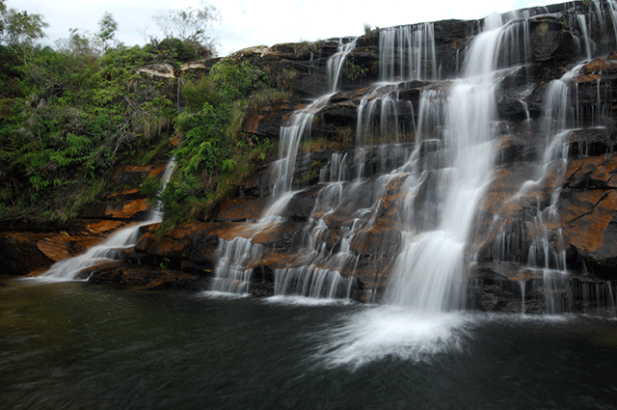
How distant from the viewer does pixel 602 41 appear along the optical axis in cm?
1105

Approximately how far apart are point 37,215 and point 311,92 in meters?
12.9

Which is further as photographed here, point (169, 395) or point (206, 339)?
point (206, 339)

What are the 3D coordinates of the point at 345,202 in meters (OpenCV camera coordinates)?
(1.08, -0.08, 9.69)

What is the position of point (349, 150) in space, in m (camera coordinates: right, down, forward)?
(1.41, -1.89, 11.38)

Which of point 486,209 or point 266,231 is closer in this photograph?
point 486,209

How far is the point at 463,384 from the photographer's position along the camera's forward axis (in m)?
4.00

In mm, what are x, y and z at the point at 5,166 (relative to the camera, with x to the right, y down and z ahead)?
(-13058, -1661, 14273)

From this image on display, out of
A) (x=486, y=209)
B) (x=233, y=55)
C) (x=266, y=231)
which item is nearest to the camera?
(x=486, y=209)

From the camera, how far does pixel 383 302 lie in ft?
23.1

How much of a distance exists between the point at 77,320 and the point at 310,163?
7.81 meters

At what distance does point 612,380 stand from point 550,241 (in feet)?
9.91

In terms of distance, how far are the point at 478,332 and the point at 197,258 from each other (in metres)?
7.27

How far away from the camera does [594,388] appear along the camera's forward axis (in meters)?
3.81

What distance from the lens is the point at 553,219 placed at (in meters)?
6.69

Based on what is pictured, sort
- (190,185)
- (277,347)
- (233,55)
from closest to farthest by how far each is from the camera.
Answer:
(277,347), (190,185), (233,55)

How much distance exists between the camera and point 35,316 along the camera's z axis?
678cm

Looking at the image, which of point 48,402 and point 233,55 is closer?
point 48,402

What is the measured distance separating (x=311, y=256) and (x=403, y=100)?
6.93 meters

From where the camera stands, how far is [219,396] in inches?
155

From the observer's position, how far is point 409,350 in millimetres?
4895

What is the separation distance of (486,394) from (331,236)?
17.2 ft

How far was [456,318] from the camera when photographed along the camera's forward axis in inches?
236
